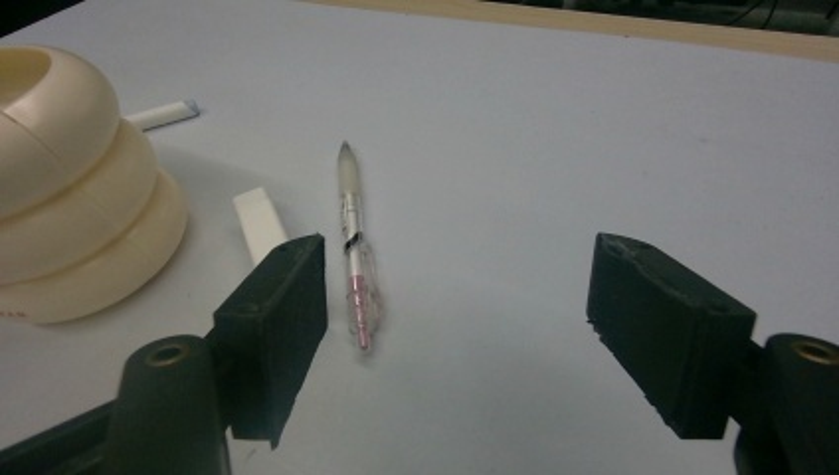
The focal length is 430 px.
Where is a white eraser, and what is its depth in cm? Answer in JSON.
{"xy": [260, 222], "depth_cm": 22.0}
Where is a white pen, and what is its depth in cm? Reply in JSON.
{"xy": [363, 293], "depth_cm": 20.2}
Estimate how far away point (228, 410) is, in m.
0.070
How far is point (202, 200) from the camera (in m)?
0.262
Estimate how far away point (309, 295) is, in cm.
8.8
